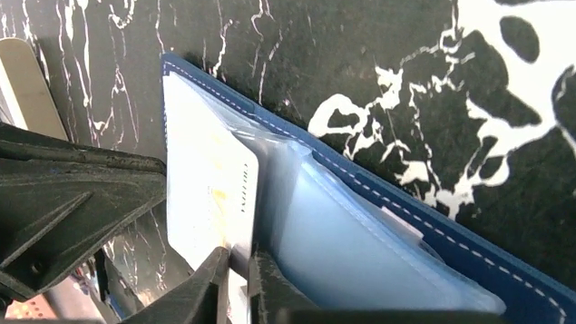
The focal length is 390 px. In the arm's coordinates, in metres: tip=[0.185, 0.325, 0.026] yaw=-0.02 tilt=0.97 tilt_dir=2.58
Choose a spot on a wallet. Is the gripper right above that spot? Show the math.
Wallet: at (366, 249)
Spot straight below the gripper: (238, 254)
Offset right in the image ≈ 0.054 m
Offset up in the image ≈ 0.027 m
Image right, in the arm's axes = (cos(yaw), sin(yaw)) = (cos(-0.02), sin(-0.02)) = (1.000, -0.020)
Image up, in the arm's axes = (-sin(yaw), cos(yaw)) = (0.020, 1.000)
Move = offset right * image right + offset up * image up = 0.054 * (1.000, -0.020) + 0.027 * (0.020, 1.000) = (0.055, 0.026) m
Target = tip + move = (0.185, 0.325) + (0.055, 0.026) = (0.240, 0.351) m
Distance to move = sqrt(0.055^2 + 0.026^2) = 0.061 m
Lined up (within 0.02 m)? 0.061 >= 0.02, so no
